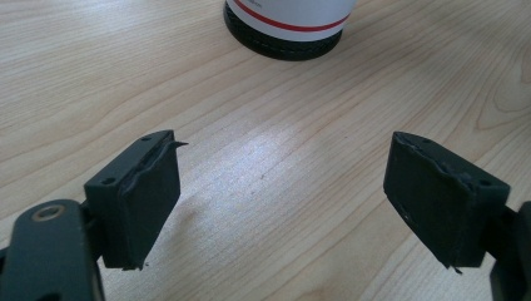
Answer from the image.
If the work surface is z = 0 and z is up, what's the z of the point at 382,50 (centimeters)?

about 0.0 cm

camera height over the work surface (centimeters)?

about 12.3 cm

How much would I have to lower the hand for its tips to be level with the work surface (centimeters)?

about 3.2 cm

